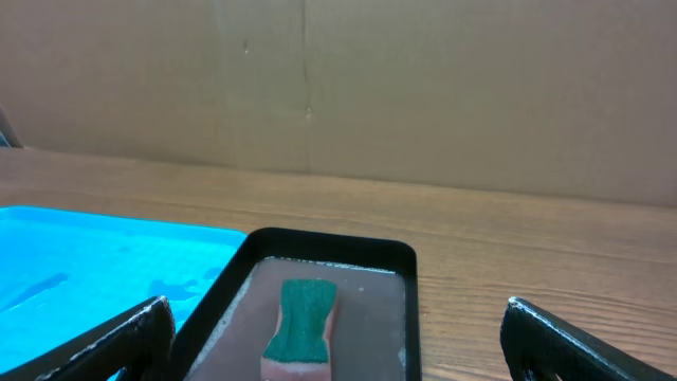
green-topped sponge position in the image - (302, 324)
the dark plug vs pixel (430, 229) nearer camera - Not in this picture.
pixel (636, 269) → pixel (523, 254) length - 12.6 cm.
